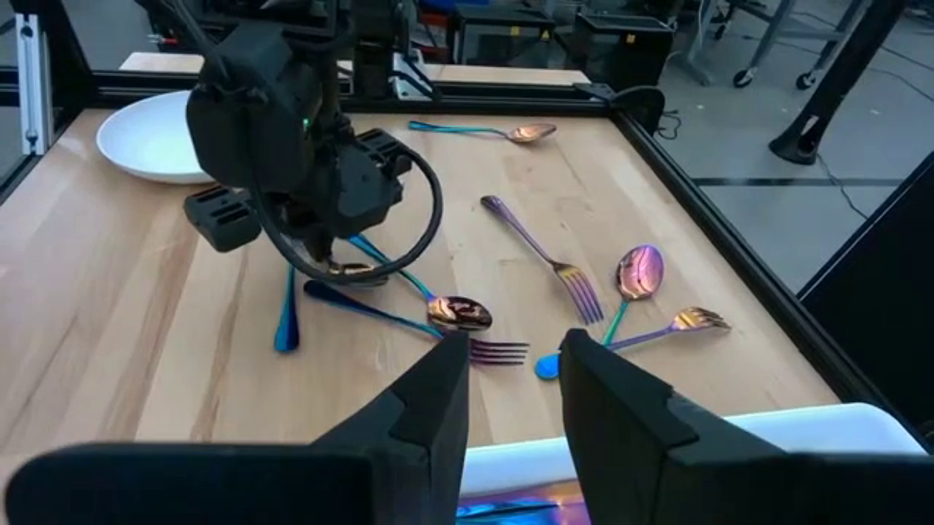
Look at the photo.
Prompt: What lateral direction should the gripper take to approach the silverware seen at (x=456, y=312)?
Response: Left

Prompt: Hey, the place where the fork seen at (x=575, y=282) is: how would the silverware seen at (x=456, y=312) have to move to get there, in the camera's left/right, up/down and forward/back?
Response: Right: 11.1 cm, up: 2.4 cm, forward: 5.2 cm

